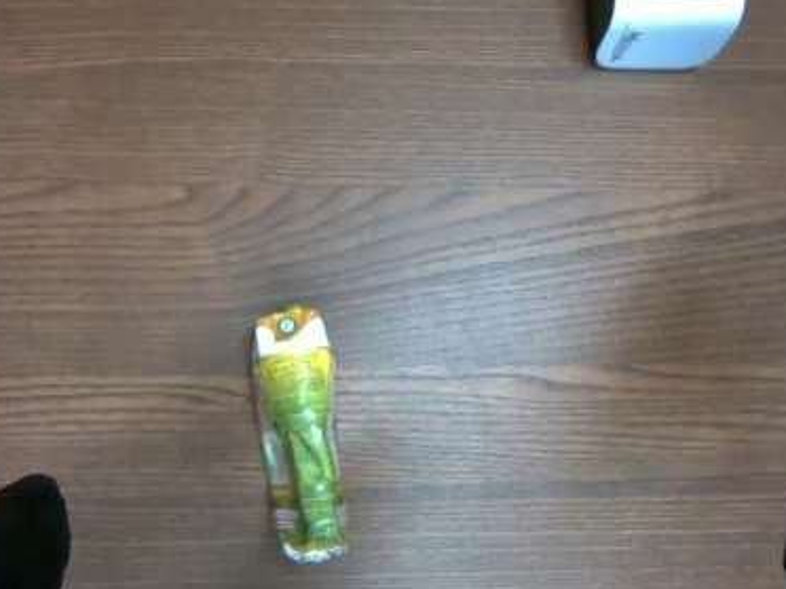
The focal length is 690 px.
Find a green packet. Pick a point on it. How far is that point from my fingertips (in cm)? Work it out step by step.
Where the fingertips would meet: at (408, 515), depth ≈ 9.5 cm
Green packet: at (292, 353), depth ≈ 37.6 cm
Ahead = object depth − fingertip depth = 37.6 − 9.5 = 28.1 cm
Right of the fingertips ≈ -6.6 cm
Down from the fingertips ≈ 1.1 cm
Total distance = √(ahead² + right² + down²) = √(28.1² + (-6.6)² + 1.1²) = 28.9 cm
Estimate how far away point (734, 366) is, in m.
0.469
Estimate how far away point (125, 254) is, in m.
0.431
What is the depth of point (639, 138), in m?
0.494
